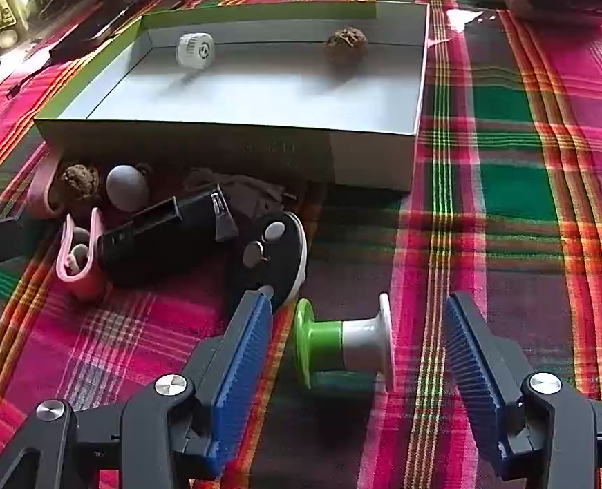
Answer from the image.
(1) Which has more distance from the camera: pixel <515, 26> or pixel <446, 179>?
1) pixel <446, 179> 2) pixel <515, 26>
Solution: 2)
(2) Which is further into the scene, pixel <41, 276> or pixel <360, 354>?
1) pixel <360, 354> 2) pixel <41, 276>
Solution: 2)
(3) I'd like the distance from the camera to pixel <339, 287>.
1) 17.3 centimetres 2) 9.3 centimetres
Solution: 1)
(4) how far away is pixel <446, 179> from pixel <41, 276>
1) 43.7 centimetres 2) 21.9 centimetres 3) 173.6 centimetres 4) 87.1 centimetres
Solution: 2)
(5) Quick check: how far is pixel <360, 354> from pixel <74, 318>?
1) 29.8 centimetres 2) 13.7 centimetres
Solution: 2)
